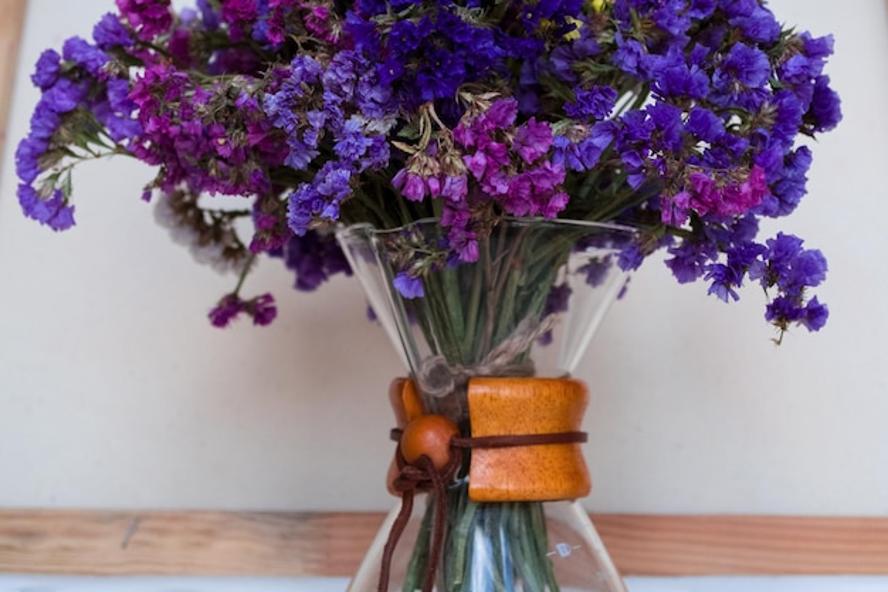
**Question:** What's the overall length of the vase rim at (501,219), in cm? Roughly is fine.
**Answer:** 12

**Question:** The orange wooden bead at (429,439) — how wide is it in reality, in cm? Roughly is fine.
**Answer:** 2

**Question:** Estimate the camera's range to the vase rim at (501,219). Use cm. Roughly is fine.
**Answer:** 52

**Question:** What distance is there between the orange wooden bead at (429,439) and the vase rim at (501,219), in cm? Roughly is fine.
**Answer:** 9

